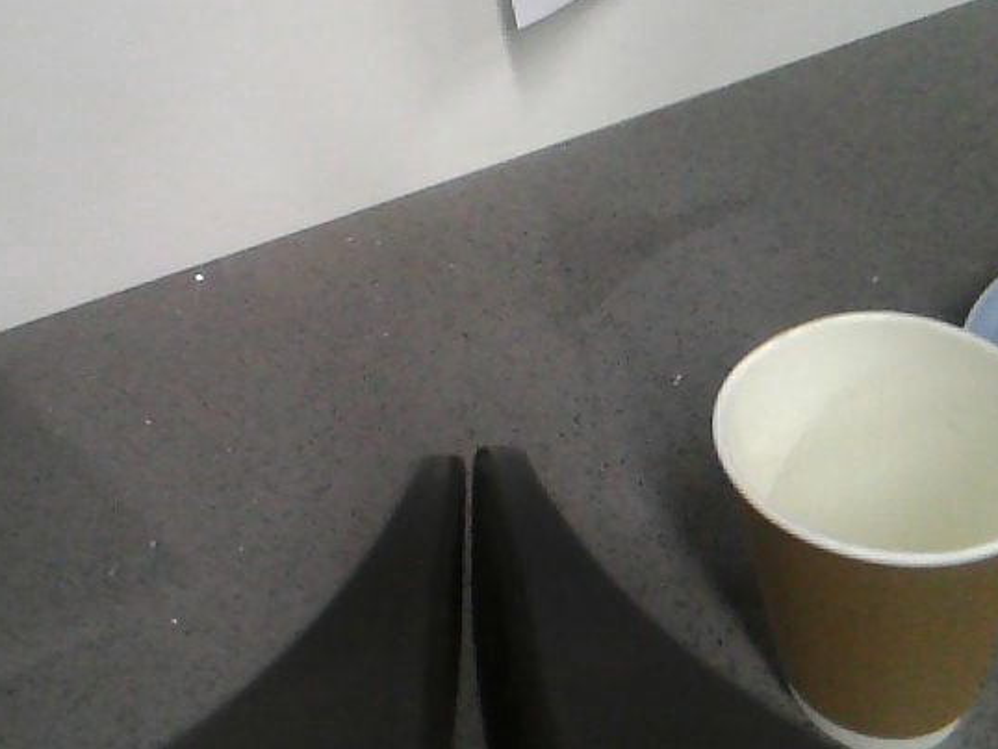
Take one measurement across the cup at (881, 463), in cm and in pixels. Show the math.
Physical size ≈ 12.9 cm
Opposite edges: (786, 681), (944, 323)
Size in pixels = √((944 − 786)² + (681 − 323)²) = 391 px
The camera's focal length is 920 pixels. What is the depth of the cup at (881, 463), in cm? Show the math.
Distance = focal length × physical size / size in pixels = 920 × 12.9 / 391 = 30.4 cm
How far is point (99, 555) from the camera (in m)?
0.44
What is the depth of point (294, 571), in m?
0.41
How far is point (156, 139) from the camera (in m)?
0.59
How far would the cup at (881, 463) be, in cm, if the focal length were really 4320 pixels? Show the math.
Distance = focal length × physical size / size in pixels = 4320 × 12.9 / 391 = 142.5 cm
